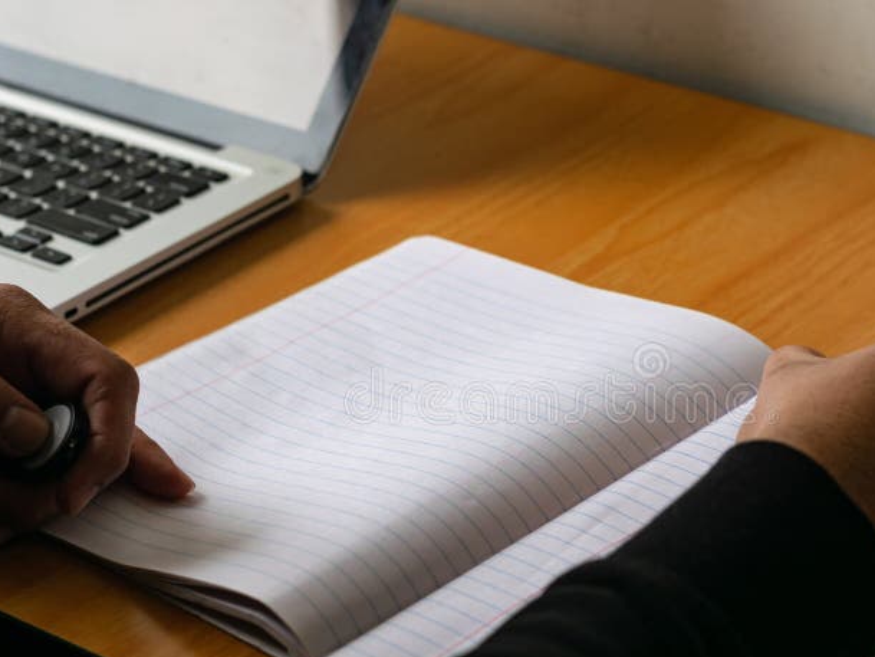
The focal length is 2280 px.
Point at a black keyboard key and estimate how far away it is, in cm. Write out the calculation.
Position in the image: (73, 226)
Endpoints: (32, 216), (117, 235)
Apparent size = sqrt((117 - 32)^2 + (235 - 216)^2) = 87 px
Real size ≈ 3.7 cm
Distance = focal length * real size / apparent size = 2280 * 3.7 / 87 = 97.0 cm
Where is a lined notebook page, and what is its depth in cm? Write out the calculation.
Position in the image: (403, 433)
Endpoints: (52, 531), (747, 335)
Apparent size = sqrt((747 - 52)^2 + (531 - 335)^2) = 722 px
Real size ≈ 27.0 cm
Distance = focal length * real size / apparent size = 2280 * 27.0 / 722 = 85.3 cm
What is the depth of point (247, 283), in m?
0.997
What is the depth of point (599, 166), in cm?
110.9
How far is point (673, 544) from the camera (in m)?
0.726
